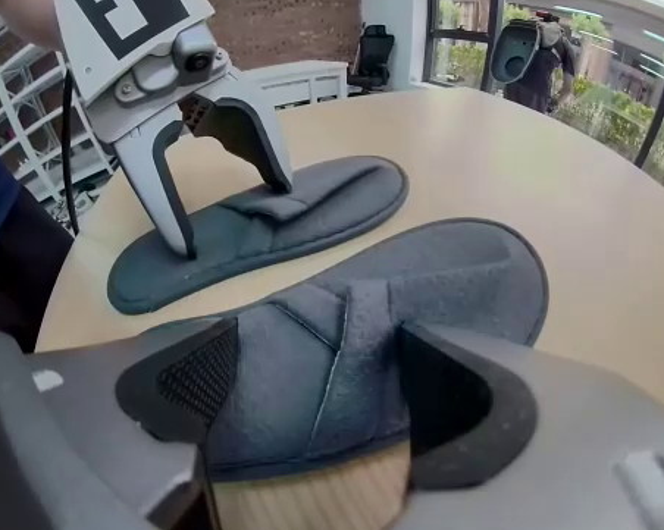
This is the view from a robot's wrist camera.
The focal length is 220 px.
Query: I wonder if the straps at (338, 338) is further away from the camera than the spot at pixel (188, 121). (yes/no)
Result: No
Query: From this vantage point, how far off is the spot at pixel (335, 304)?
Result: ~11 cm
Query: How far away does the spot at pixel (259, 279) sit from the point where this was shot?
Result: ~14 cm
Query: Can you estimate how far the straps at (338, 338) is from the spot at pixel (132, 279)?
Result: ~16 cm
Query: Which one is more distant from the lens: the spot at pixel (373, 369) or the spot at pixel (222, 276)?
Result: The spot at pixel (222, 276)
